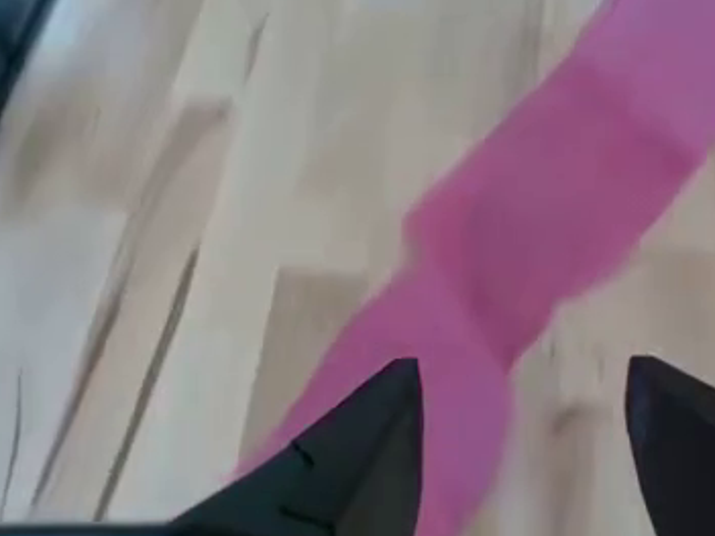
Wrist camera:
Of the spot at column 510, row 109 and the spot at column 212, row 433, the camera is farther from the spot at column 510, row 109.
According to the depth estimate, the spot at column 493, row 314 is 30.9 centimetres from the camera.
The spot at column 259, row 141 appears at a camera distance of 38.1 centimetres.
